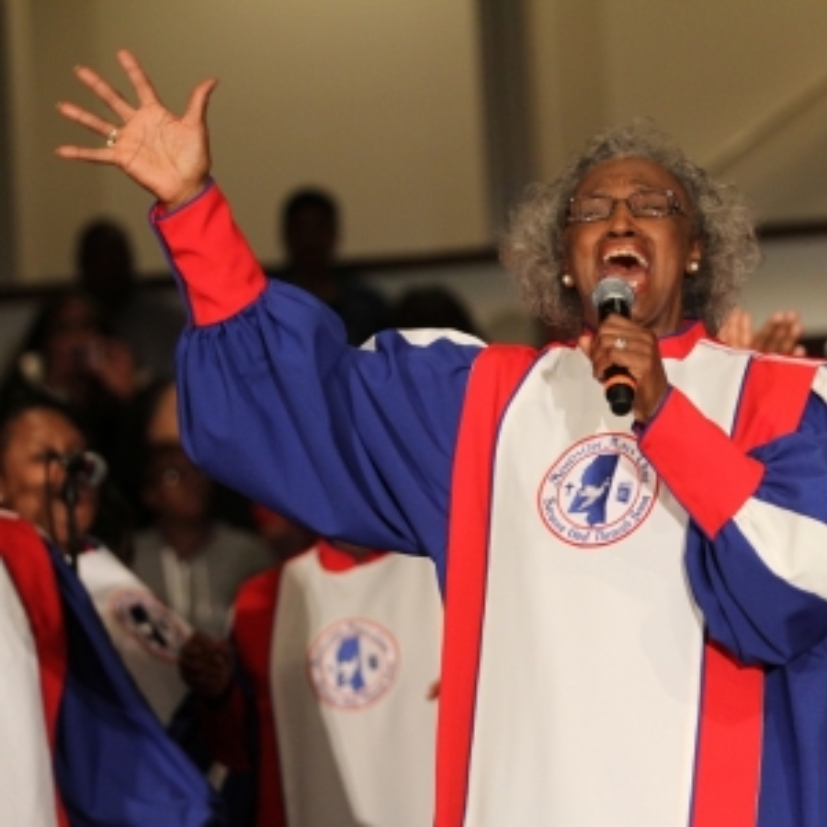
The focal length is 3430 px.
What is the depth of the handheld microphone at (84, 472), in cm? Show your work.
Edge pixels: (63, 456), (99, 487)
True size parallel to the image plane: about 12.0 cm
Size in the image = sqrt((99 - 63)^2 + (487 - 456)^2) = 48 px
Distance from the camera = focal length * true size / size in the image = 3430 * 12.0 / 48 = 857.5 cm
